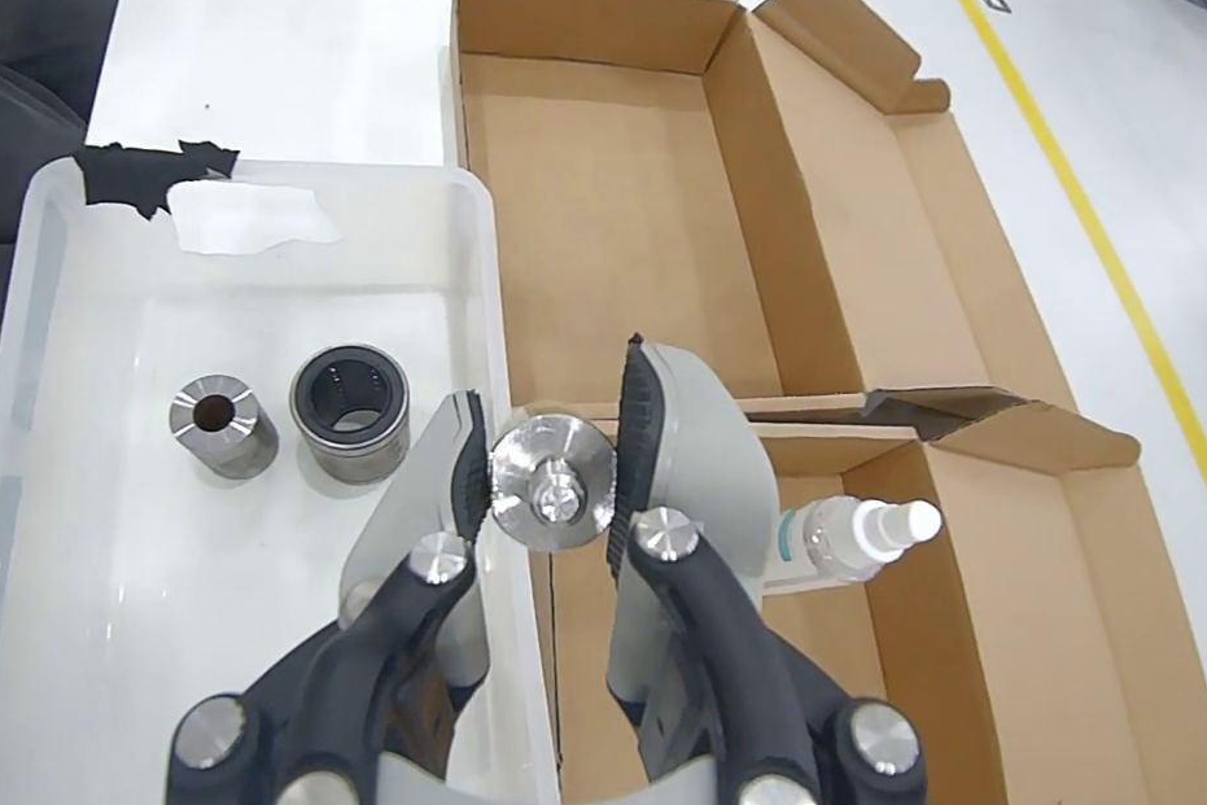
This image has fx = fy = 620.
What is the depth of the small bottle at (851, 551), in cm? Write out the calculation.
Physical size ~ 3.9 cm
Endpoints: (844, 495), (856, 582)
Size in pixels = sqrt((856 - 844)**2 + (582 - 495)**2) = 88 px
Distance = focal length * physical size / size in pixels = 620 * 3.9 / 88 = 27.5 cm
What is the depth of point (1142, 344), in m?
1.469
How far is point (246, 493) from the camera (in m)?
0.317
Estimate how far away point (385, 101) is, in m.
0.429
